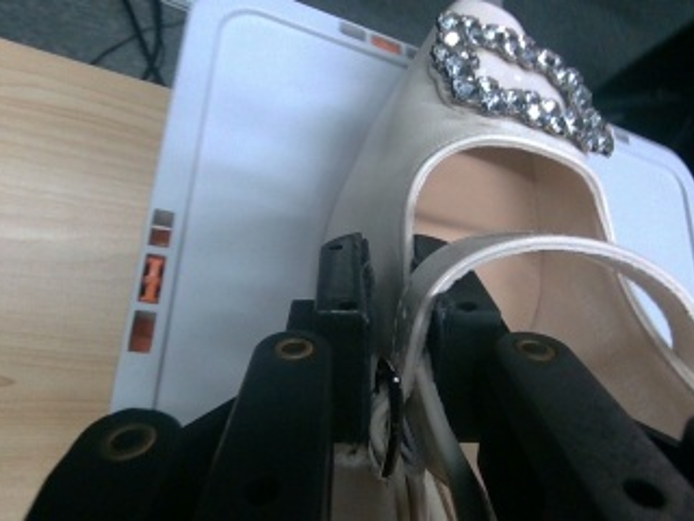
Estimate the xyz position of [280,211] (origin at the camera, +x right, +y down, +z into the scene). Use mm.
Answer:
(-20, -14, 139)

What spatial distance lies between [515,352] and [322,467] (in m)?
0.036

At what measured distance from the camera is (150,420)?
0.061m

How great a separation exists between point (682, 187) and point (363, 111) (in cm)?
17.4

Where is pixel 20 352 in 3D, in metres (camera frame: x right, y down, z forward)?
(-0.169, 0.048, 0.241)

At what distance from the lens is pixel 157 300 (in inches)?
4.64

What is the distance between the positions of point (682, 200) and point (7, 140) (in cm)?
36.1

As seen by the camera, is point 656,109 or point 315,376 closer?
point 315,376

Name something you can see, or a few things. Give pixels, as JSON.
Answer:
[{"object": "sandal", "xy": [517, 205]}]

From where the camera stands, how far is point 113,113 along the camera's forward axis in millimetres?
295

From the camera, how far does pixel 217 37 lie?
0.145 metres

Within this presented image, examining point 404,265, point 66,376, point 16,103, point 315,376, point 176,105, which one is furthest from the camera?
point 16,103

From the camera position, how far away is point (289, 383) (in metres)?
0.066

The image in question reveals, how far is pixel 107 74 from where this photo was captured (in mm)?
300

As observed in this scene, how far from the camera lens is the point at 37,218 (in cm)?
26.1

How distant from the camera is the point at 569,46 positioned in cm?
135.5

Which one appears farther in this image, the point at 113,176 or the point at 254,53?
the point at 113,176

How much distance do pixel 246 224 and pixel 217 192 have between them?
12 millimetres
